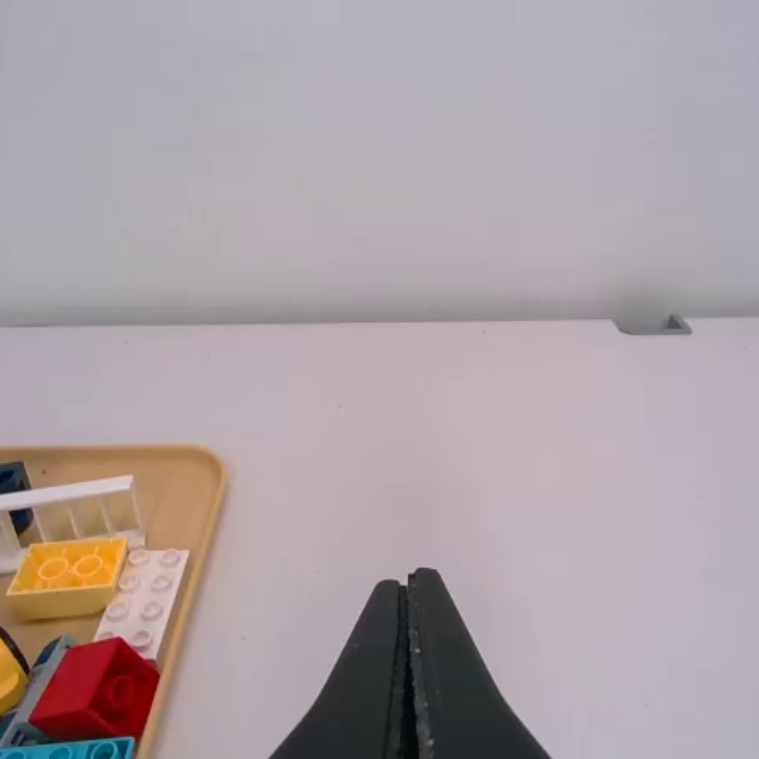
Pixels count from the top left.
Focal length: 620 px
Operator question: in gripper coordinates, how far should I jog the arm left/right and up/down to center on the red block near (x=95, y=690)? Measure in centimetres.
To center the red block near (x=95, y=690) on the tool axis, the gripper moves 12.1 cm to the left and 14.0 cm down.

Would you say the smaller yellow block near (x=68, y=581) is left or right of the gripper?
Easy: left.

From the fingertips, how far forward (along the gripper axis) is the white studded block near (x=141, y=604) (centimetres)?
Roughly 14.9 cm.

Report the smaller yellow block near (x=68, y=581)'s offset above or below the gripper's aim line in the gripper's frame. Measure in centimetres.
It's 14.2 cm down in the gripper's frame.

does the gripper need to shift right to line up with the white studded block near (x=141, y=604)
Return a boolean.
False

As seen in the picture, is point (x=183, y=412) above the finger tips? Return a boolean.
True.

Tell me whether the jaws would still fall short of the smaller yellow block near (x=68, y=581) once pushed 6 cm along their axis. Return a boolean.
True

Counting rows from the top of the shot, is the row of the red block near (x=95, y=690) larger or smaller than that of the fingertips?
The row number is larger for the red block near (x=95, y=690).

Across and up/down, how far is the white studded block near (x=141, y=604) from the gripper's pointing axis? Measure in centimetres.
Move 12.7 cm to the left and 15.3 cm down.

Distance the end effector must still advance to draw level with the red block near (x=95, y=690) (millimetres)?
92 mm or so.

